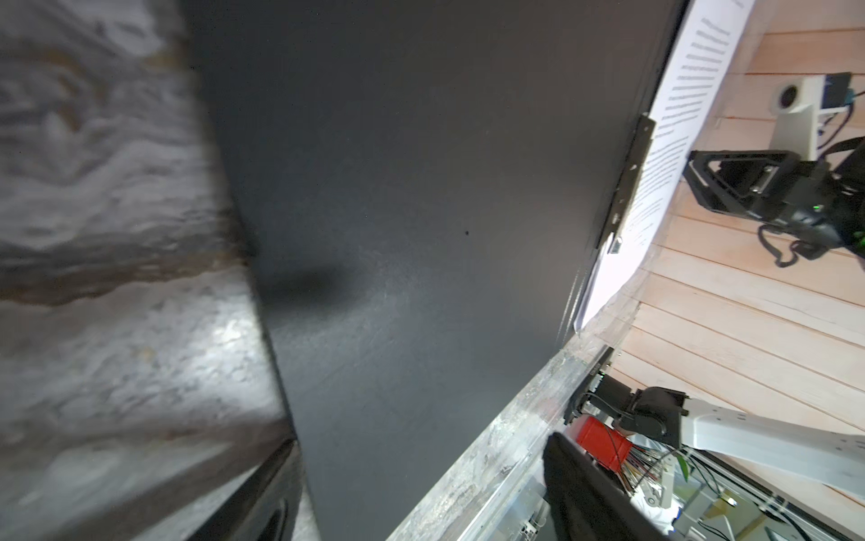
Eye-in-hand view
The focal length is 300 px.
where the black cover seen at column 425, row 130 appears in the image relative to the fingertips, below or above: above
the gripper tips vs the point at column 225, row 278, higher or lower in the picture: lower
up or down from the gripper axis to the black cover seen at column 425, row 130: up
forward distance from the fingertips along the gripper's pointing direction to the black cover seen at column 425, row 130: 3 cm
